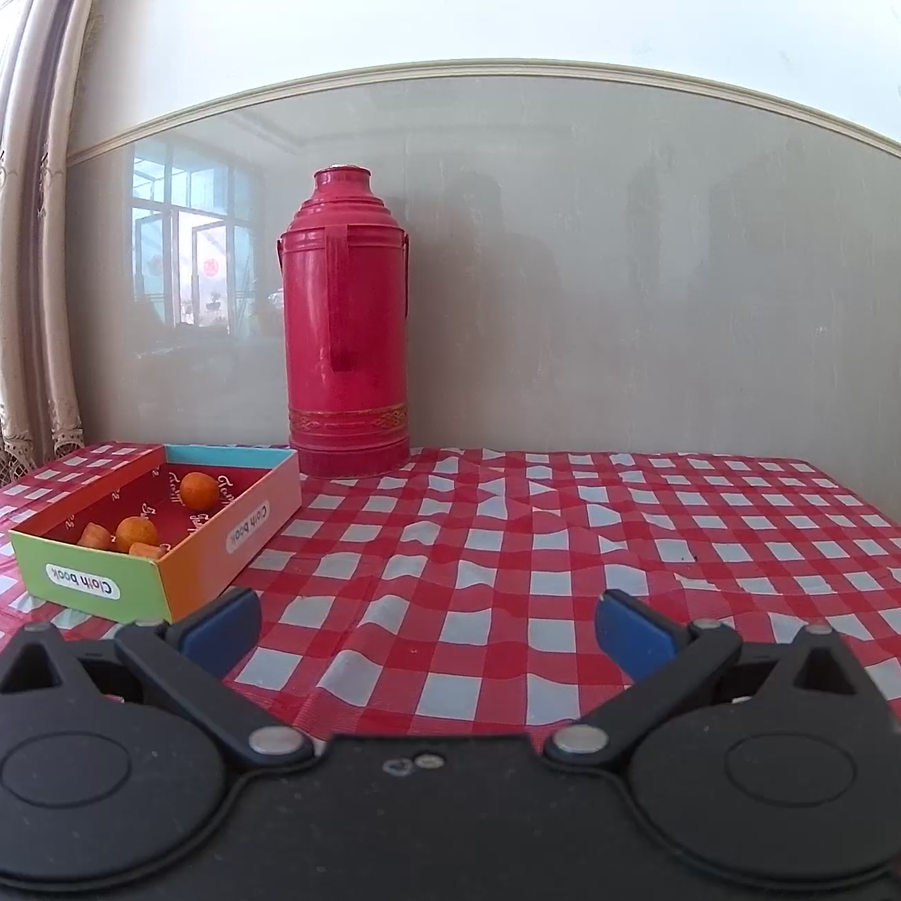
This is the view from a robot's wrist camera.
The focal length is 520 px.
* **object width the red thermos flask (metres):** 0.143
